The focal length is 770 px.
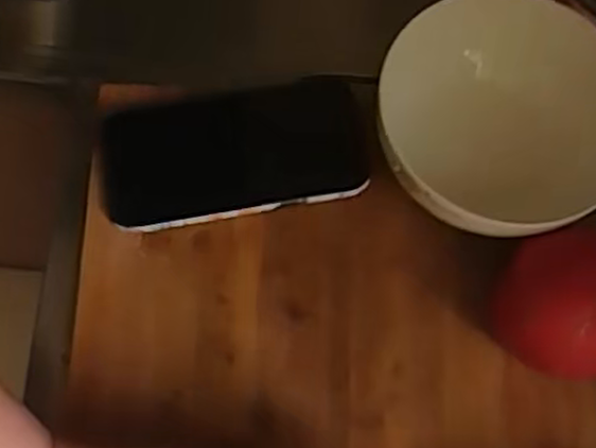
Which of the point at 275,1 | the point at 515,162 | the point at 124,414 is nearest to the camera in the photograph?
the point at 124,414

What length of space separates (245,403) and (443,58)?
0.244 m

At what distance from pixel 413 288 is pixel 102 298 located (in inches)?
7.53

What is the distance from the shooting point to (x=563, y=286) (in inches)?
15.85

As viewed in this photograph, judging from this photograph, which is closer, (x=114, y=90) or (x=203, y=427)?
(x=203, y=427)

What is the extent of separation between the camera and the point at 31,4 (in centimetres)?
54.9

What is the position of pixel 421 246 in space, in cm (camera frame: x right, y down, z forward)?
(7.7, 1.4, 48.0)

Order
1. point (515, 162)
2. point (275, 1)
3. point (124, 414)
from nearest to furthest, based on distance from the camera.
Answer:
1. point (124, 414)
2. point (515, 162)
3. point (275, 1)

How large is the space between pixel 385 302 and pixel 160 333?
139 millimetres

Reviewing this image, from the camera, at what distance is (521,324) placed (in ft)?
1.360

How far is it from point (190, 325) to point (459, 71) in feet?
0.752

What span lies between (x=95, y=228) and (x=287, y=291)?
125mm

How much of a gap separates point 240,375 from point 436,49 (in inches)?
9.16

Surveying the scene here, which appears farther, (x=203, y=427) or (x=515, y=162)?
(x=515, y=162)

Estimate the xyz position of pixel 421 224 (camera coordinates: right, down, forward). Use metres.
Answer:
(0.077, 0.000, 0.482)

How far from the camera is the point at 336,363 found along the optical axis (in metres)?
0.463

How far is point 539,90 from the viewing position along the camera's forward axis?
0.480 m

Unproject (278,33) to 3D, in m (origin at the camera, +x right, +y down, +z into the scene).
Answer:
(-0.017, -0.160, 0.655)

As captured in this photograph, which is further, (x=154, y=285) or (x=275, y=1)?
(x=275, y=1)

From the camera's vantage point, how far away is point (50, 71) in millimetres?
534

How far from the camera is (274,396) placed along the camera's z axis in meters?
0.455

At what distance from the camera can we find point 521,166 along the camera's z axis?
49.5 centimetres

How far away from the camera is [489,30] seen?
1.551ft
